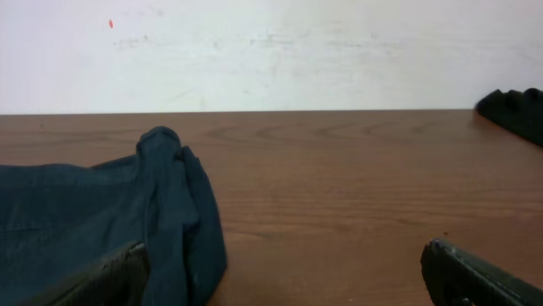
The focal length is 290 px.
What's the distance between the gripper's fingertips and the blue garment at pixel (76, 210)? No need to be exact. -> Around 0.31 m, I'd say.
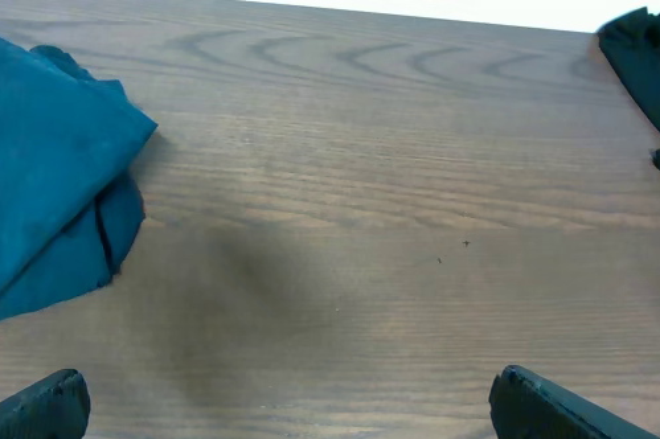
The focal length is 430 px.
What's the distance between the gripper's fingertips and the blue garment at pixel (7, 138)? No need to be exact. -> Around 0.31 m, I'd say.
